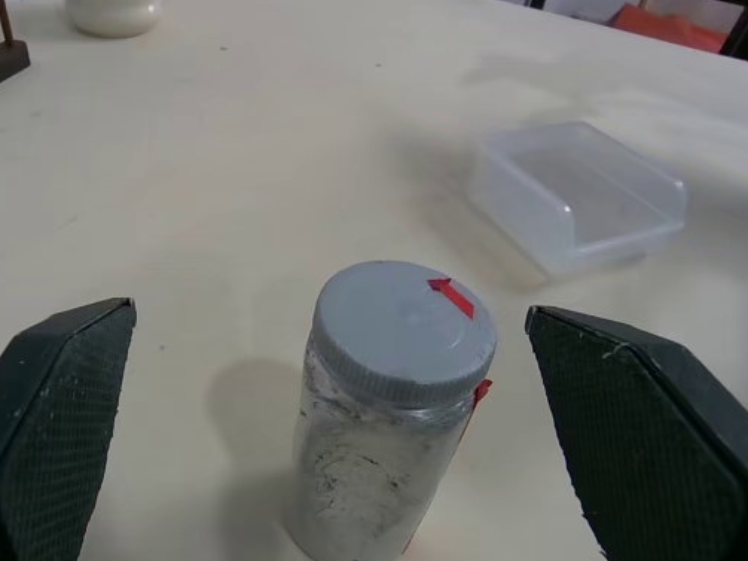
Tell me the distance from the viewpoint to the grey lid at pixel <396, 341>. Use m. The depth is 0.151 m.
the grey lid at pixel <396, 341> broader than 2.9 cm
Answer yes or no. yes
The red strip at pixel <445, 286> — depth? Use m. Close to 0.167 m.
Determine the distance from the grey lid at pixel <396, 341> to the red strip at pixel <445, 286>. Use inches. Roughly 1.1 in.
